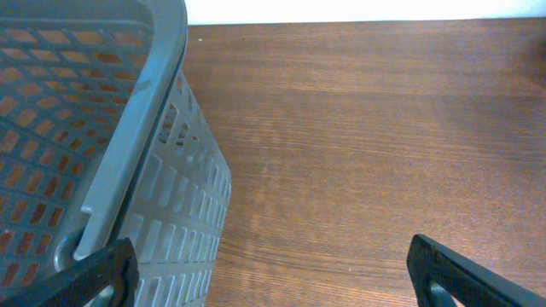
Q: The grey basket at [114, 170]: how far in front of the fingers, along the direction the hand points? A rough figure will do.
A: Estimated 3 cm.
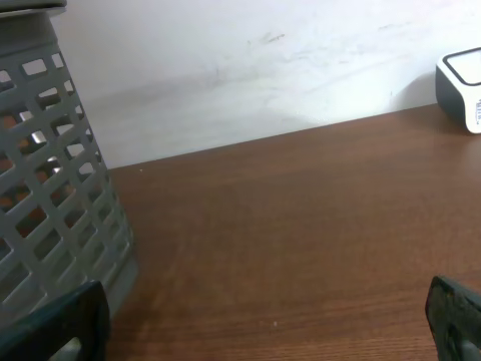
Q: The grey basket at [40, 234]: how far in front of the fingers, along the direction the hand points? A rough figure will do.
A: Estimated 13 cm.
